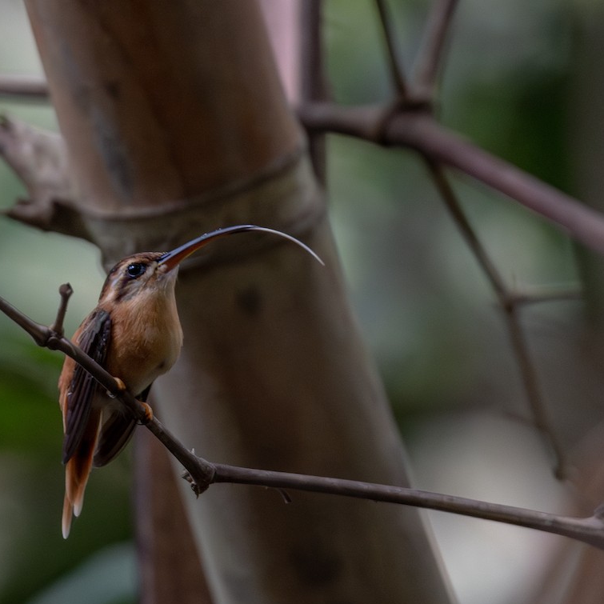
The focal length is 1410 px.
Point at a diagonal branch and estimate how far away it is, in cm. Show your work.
Location: (480, 258)
Edge pixels: (381, 0), (565, 476)
Apparent span = √((565 - 381)² + (476 - 0)²) = 510 px
Actual span ≈ 16.7 cm
Depth = focal length × actual span / apparent span = 1410 × 16.7 / 510 = 46.2 cm
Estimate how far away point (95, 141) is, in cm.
33.1
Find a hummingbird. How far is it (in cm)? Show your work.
Location: (127, 357)
Edge pixels: (61, 530), (205, 234)
Apparent span = √((205 - 61)² + (530 - 234)²) = 329 px
Actual span ≈ 7.8 cm
Depth = focal length × actual span / apparent span = 1410 × 7.8 / 329 = 33.4 cm
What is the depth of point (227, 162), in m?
0.332
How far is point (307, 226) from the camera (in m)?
0.353
